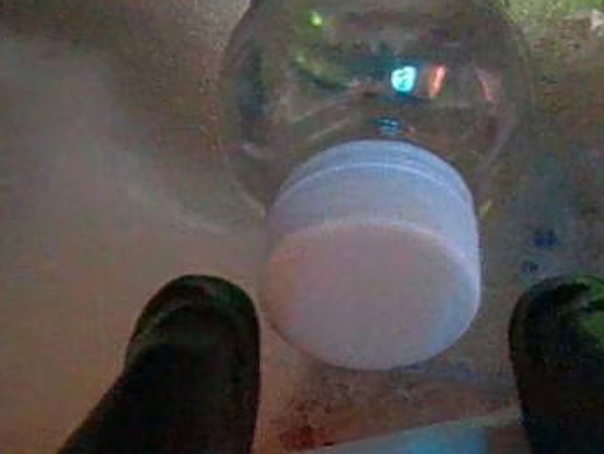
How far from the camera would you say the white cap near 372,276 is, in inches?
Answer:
Estimated at 3.3 inches.
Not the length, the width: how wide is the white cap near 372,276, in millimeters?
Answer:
Probably around 26 millimeters.
